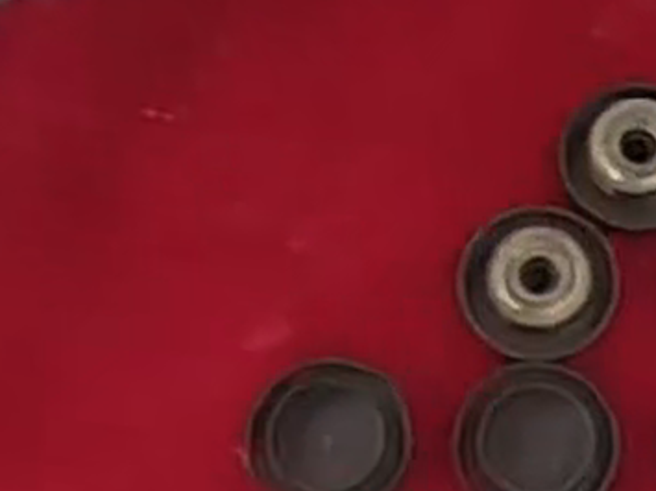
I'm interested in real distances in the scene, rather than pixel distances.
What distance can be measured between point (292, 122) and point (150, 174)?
33 mm

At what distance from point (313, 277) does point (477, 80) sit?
59 mm

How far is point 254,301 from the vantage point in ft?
1.05

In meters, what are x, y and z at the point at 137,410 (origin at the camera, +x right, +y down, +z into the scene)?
(-0.039, 0.034, 0.317)

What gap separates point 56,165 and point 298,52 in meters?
0.06

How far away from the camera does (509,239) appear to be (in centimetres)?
30.9

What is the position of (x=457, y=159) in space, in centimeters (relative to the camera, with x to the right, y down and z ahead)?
(2.9, -1.9, 33.0)

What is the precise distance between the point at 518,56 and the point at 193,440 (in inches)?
4.41

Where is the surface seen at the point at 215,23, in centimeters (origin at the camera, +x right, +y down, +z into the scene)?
(-2.5, -5.0, 34.4)

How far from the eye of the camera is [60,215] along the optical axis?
33.1 cm

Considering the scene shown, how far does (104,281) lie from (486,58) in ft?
0.32

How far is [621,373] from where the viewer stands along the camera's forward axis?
0.993 feet

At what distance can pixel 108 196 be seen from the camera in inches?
13.09

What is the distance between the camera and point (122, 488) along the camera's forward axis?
31.3cm

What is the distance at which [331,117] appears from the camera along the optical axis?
335 mm

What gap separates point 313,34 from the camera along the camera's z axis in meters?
0.34

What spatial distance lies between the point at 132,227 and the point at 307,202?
0.124 feet

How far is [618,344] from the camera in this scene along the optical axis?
304 mm
